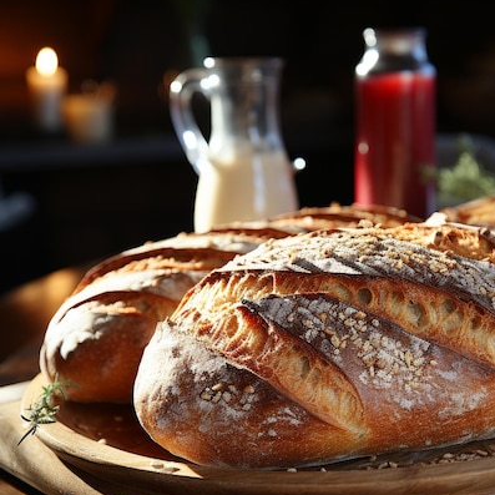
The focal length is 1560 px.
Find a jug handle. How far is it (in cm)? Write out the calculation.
Pixel: (186, 114)
Opposite edges: (187, 70), (196, 172)
Span in the image = √((196 − 187)² + (172 − 70)²) = 102 px
True span ≈ 8.2 cm
Distance = focal length × true span / span in the image = 1560 × 8.2 / 102 = 125.4 cm
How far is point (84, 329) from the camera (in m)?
0.926
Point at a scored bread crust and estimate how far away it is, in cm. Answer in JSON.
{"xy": [378, 347], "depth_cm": 84.2}
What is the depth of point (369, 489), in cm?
80.7
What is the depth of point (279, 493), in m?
0.808
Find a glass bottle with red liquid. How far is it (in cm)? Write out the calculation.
Pixel: (397, 122)
Opposite edges: (394, 30), (397, 207)
Span in the image = √((397 − 394)² + (207 − 30)²) = 177 px
True span ≈ 14.7 cm
Distance = focal length × true span / span in the image = 1560 × 14.7 / 177 = 129.6 cm
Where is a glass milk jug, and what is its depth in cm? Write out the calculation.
Pixel: (235, 140)
Opposite edges: (223, 59), (246, 221)
Span in the image = √((246 − 223)² + (221 − 59)²) = 164 px
True span ≈ 12.8 cm
Distance = focal length × true span / span in the image = 1560 × 12.8 / 164 = 121.8 cm
